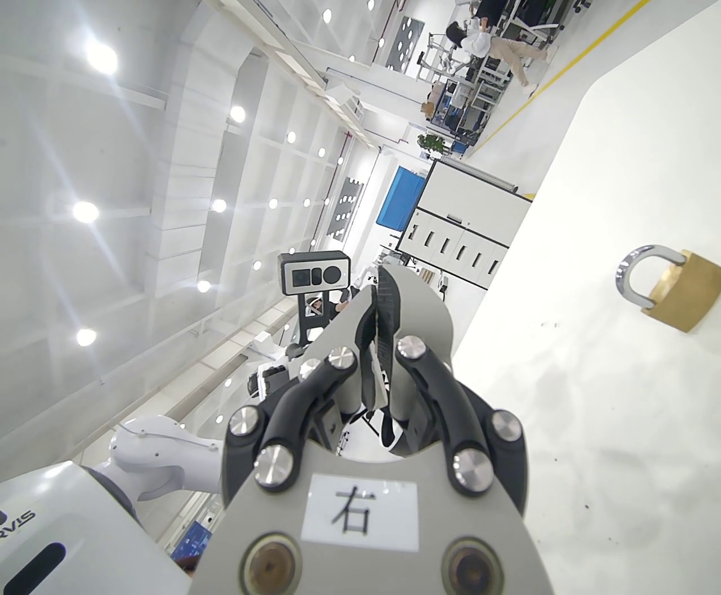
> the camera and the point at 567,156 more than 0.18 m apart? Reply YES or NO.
YES.
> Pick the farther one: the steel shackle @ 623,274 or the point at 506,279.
Probably the point at 506,279.
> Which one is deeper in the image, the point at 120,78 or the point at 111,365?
That's the point at 111,365.
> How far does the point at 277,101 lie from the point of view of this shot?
Maybe 3.93 m.
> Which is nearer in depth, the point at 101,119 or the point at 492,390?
The point at 492,390, by the look of it.
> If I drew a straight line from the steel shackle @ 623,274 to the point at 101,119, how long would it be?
Straight line: 3.55 m.
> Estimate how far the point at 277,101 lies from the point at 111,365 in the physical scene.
They're about 4.30 m apart.
